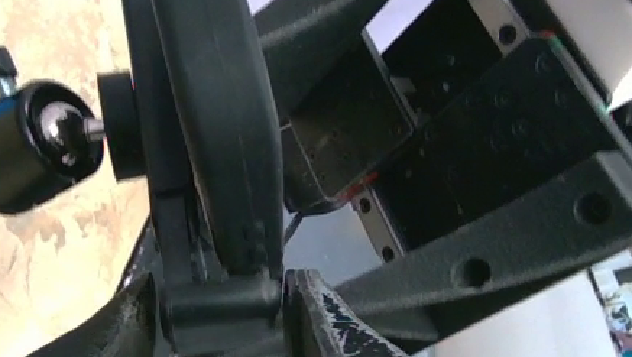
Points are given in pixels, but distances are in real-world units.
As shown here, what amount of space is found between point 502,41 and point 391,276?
7.9 centimetres

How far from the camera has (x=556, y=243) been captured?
0.156 meters

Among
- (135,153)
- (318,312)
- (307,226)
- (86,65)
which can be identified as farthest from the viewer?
(307,226)

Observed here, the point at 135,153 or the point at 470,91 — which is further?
the point at 470,91

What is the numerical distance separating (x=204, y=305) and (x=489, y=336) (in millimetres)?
3041

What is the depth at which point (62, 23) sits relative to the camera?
0.468 metres

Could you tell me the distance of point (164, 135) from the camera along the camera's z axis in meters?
0.130

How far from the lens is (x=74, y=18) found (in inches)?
19.04

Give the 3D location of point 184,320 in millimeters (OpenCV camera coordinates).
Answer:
(-27, 28, 123)

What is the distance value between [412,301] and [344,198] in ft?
0.252

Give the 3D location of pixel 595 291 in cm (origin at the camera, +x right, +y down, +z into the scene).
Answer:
(127.4, 51.9, 295.7)

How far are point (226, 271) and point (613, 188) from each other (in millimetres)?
92

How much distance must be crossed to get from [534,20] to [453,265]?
0.078 meters

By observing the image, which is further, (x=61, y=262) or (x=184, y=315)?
(x=61, y=262)

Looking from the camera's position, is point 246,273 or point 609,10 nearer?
point 246,273

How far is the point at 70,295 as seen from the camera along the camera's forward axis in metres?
0.383

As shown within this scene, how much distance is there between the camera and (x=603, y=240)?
152 mm

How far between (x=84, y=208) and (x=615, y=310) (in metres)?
3.118

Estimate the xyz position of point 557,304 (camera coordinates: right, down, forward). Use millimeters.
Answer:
(1095, 576, 2930)

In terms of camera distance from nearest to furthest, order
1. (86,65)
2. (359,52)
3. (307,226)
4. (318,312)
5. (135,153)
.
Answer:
(318,312), (135,153), (359,52), (86,65), (307,226)

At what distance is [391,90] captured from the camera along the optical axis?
21.1 cm

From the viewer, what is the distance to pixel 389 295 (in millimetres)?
165

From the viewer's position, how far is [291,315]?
13.3 cm
